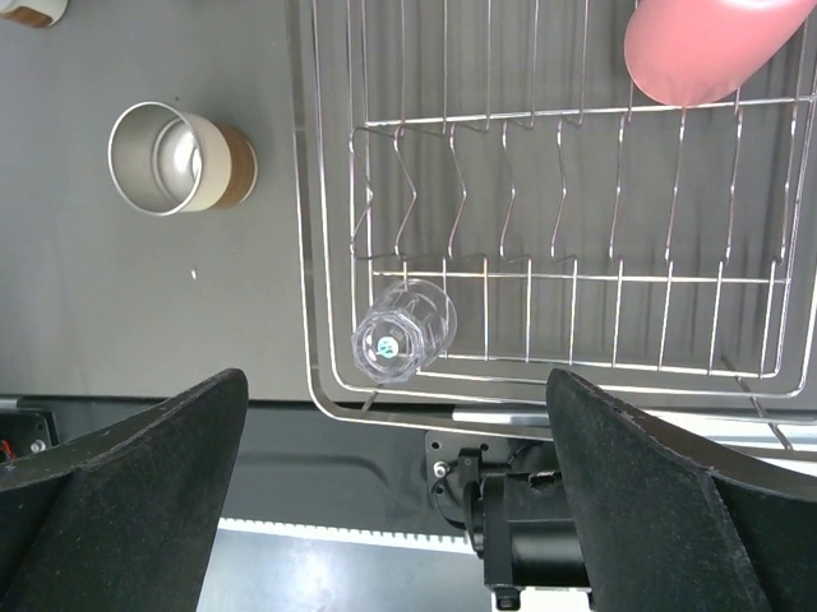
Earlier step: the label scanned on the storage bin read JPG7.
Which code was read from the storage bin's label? JPG7
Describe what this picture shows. A gripper's two dark fingers reach toward a grey surface holding a wire dish rack with a clear cup and a pink object, with a cream and brown cup lying to the left.
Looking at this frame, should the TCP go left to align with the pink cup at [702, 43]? no
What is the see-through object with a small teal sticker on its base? It is a clear cup lying on the wire rack.
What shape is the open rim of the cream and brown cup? Round
